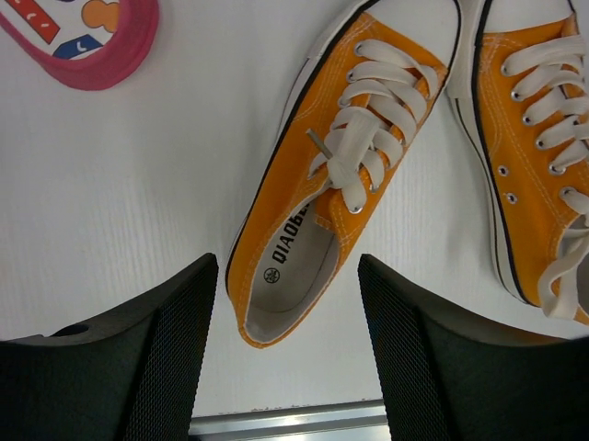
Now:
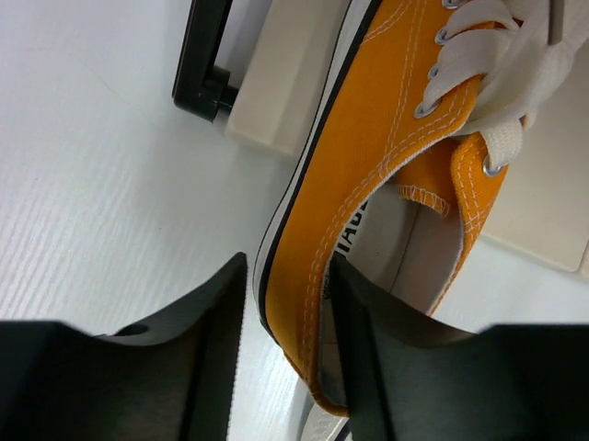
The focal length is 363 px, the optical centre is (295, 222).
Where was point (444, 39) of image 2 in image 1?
moved
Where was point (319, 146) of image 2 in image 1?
moved
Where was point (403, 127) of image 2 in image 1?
moved
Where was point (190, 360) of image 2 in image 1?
on the gripper
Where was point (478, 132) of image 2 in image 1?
moved
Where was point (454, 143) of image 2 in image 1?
moved
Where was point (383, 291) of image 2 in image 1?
on the gripper
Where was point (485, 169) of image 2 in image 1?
moved
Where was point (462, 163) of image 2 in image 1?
moved
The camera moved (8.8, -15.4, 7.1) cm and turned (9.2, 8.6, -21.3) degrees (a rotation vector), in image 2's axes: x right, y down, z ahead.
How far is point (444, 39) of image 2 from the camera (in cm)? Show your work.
Match in image 1: it moved, so can't triangulate
Depth ≈ 10.9 cm
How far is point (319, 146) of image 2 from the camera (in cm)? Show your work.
Match in image 1: it moved, so can't triangulate
Depth ≈ 12.9 cm
